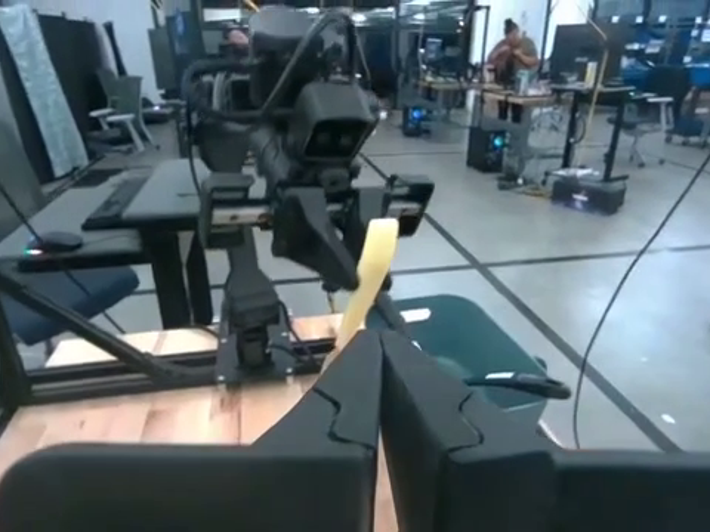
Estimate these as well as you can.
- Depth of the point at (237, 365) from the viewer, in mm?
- The point at (237, 365) has a depth from the camera of 760 millimetres.
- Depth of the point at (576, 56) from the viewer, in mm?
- The point at (576, 56) has a depth from the camera of 4485 millimetres.
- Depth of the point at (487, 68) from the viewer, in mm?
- The point at (487, 68) has a depth from the camera of 5572 millimetres.
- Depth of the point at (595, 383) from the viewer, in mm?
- The point at (595, 383) has a depth from the camera of 2124 millimetres.
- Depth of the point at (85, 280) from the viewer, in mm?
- The point at (85, 280) has a depth from the camera of 1548 millimetres.
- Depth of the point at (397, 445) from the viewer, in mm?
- The point at (397, 445) has a depth from the camera of 85 millimetres.
